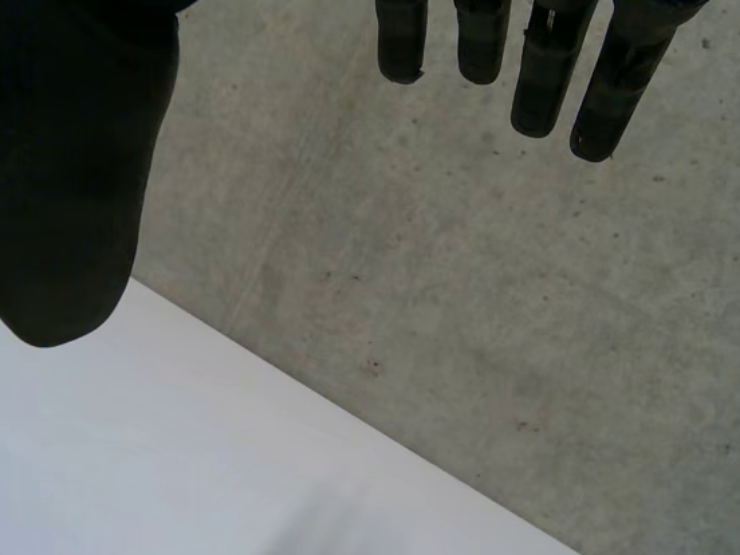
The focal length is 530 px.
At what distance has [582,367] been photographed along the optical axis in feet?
2.100

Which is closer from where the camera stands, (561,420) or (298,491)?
(298,491)

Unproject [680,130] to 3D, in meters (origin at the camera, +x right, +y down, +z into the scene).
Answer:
(0.349, -0.165, 0.581)

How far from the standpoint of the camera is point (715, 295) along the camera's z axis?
0.592 meters

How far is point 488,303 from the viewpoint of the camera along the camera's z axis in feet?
2.167

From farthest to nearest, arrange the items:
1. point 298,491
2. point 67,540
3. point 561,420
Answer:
point 561,420 → point 298,491 → point 67,540

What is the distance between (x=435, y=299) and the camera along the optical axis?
67.9cm

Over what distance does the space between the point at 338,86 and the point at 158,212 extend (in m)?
0.321

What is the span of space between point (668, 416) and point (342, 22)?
2.063 ft

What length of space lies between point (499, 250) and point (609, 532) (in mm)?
377

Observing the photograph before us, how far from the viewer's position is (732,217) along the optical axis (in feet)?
1.897

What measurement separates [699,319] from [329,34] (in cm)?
56.9

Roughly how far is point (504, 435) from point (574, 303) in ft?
0.622

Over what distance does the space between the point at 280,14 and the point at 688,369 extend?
2.206 ft

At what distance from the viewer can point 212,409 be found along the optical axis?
580mm

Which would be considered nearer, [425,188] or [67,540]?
[67,540]

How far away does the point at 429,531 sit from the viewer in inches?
21.87

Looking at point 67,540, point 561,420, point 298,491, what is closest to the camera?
point 67,540

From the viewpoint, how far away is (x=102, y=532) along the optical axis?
378 millimetres

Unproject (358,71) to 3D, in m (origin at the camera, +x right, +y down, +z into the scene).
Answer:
(-0.014, -0.263, 0.669)

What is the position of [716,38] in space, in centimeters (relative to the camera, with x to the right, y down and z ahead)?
(37.9, -26.2, 56.0)

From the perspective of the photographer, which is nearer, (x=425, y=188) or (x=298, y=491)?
(x=298, y=491)

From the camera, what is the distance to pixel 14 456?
401mm
